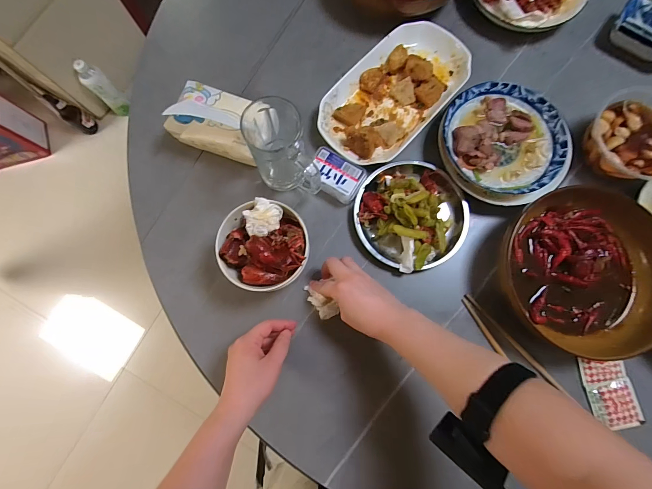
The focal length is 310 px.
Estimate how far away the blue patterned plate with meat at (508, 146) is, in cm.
48.7
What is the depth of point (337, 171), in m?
0.471
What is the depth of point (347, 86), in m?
0.494
